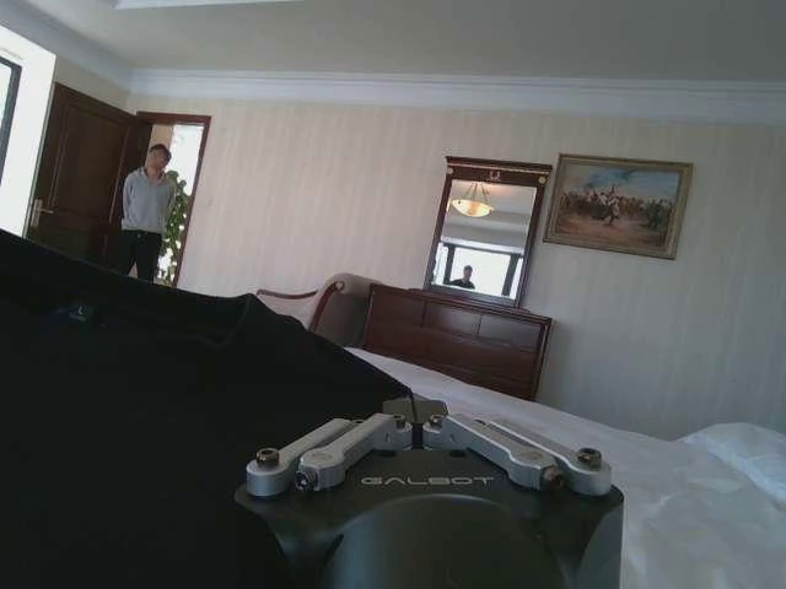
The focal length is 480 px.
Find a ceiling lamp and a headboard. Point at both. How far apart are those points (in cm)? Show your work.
Ceiling lamp: at (468, 205), depth ≈ 342.3 cm
Headboard: at (484, 344), depth ≈ 289.3 cm
Difference across the image ≈ 93.7 cm
Depth difference = 342.3 − 289.3 = 53.0 cm
Distance = √(difference across the image² + depth difference²) = √(93.7² + 53.0²) = 107.7 cm
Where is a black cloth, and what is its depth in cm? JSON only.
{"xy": [140, 246], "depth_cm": 449.0}
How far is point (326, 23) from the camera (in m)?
3.158
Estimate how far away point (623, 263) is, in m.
3.079
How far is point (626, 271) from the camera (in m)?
3.067
